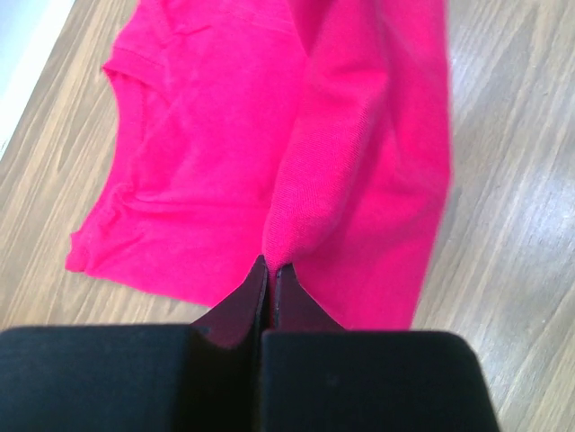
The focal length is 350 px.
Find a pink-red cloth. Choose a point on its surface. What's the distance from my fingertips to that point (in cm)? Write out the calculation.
Where the fingertips would meet: pixel (274, 264), depth ≈ 14.9 cm
Pink-red cloth: pixel (284, 126), depth ≈ 26.2 cm
Forward = object depth − fingertip depth = 26.2 − 14.9 = 11.3 cm
Right of the fingertips ≈ 0.2 cm
Down from the fingertips ≈ -8.8 cm
Total distance = √(forward² + right² + down²) = √(11.3² + 0.2² + (-8.8)²) = 14.3 cm
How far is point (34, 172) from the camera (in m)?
0.327
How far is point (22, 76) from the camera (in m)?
0.341
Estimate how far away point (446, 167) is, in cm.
23.3
